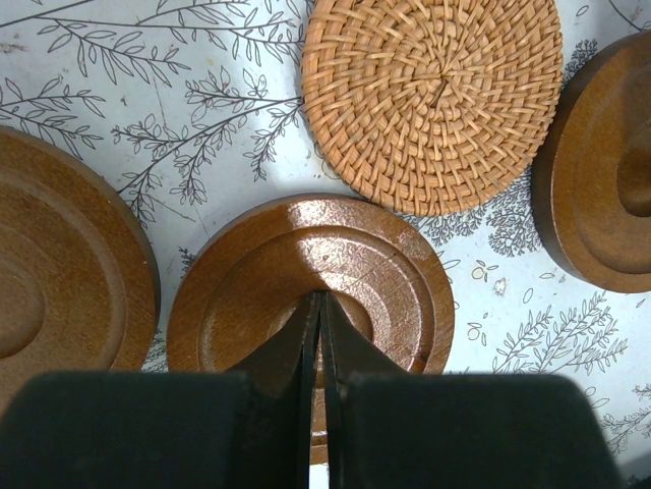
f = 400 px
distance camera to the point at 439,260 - 0.149 metres
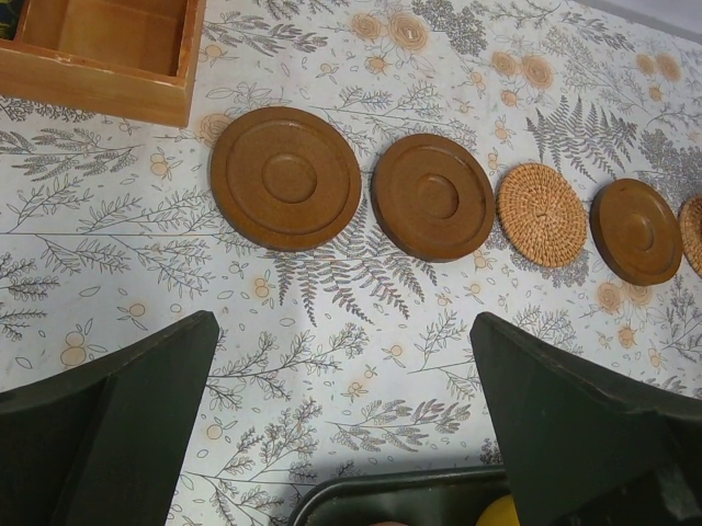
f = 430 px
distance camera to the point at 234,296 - 0.285 metres
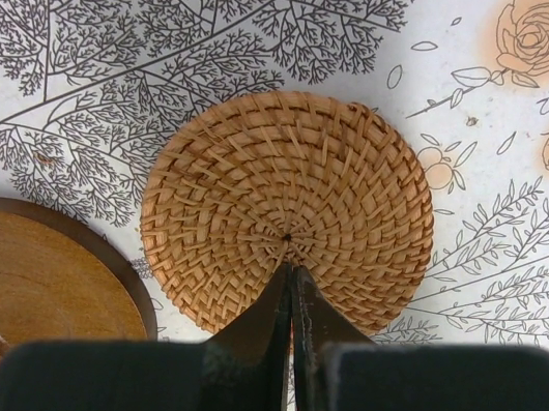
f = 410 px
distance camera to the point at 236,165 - 0.139 metres
